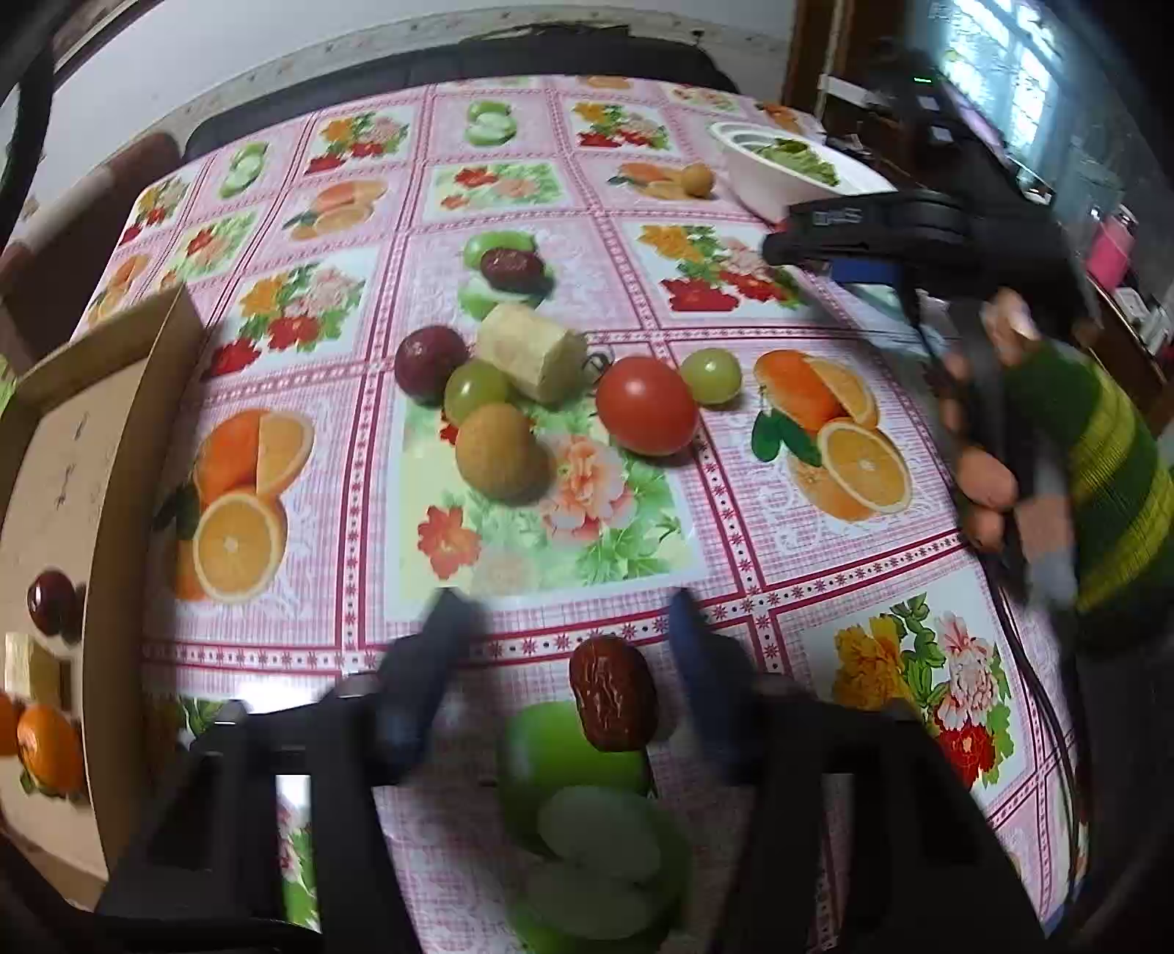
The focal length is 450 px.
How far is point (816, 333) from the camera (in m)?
0.199
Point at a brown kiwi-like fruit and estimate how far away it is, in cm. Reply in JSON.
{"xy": [503, 452], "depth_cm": 13.3}
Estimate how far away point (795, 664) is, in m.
0.115
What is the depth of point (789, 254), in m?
0.190
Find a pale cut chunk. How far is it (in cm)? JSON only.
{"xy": [533, 353], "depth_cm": 14.6}
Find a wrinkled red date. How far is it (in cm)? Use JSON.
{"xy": [613, 694], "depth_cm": 9.9}
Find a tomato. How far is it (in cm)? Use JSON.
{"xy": [646, 404], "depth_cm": 13.6}
